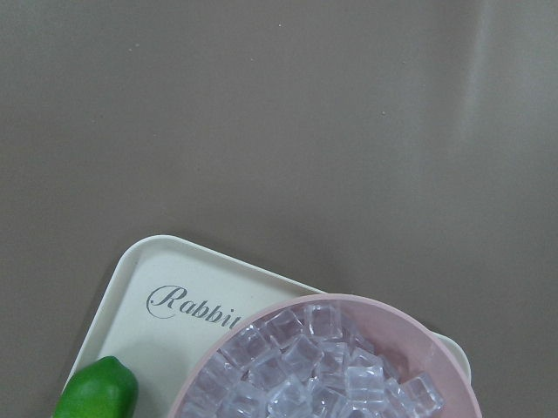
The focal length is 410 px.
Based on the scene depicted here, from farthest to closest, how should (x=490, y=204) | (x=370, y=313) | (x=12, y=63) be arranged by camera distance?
(x=490, y=204) > (x=12, y=63) > (x=370, y=313)

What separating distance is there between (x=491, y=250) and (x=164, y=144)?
1.029 ft

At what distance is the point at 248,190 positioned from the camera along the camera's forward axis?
1.139 ft

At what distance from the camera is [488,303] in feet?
1.232

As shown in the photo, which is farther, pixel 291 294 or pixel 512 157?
pixel 512 157

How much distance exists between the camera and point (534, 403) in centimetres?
37.0

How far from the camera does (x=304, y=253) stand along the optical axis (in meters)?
0.349

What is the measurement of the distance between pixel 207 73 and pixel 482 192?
280mm

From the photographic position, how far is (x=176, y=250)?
32.6 centimetres

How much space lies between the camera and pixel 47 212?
0.315 metres

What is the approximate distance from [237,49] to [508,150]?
280 mm

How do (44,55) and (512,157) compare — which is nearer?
(44,55)

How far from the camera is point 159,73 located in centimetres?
34.6

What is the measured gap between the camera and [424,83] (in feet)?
1.290

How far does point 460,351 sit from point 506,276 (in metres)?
0.087

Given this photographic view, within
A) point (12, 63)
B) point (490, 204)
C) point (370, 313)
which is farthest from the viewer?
point (490, 204)

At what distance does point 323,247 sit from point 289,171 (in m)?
0.073

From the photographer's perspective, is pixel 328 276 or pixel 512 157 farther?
pixel 512 157

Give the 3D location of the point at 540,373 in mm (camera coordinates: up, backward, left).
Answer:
(-151, -376, -244)

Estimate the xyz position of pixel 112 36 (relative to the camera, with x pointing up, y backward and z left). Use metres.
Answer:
(0.149, -0.342, 0.141)

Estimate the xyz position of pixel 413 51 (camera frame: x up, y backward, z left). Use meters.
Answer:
(0.156, -0.396, -0.131)

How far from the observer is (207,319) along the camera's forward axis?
0.325 m

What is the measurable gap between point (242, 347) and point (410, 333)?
110 mm
